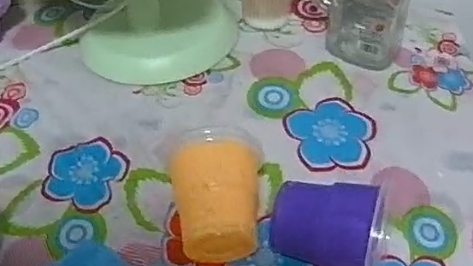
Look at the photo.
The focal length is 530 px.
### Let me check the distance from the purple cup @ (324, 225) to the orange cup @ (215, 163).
3.5in

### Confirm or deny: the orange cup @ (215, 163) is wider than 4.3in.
Nope

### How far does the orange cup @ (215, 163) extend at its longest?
3.9in

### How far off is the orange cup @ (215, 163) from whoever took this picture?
14.7in

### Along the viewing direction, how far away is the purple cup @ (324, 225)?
13.4in

